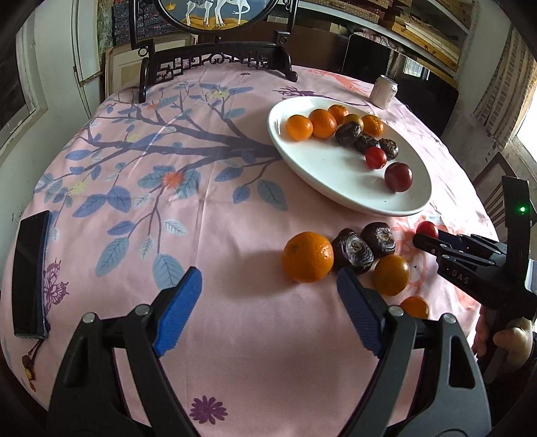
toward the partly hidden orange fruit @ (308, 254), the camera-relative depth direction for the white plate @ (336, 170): closer
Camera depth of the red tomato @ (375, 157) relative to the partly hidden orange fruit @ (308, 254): farther.
